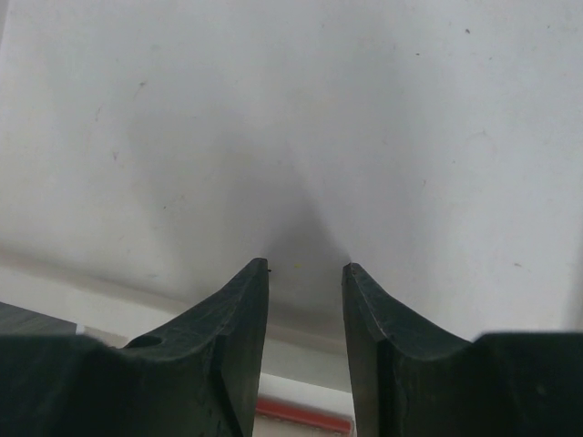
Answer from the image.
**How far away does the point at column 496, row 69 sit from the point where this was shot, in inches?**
I'd estimate 5.4 inches.

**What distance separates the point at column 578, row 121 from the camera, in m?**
Approximately 0.135 meters.

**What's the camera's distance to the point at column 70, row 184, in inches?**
The point at column 70, row 184 sits about 6.2 inches away.

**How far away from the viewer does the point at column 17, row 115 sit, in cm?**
It's about 15.8 centimeters away.

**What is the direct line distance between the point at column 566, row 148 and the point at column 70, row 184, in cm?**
Close to 18.7 centimeters.

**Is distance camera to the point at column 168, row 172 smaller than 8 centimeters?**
nope

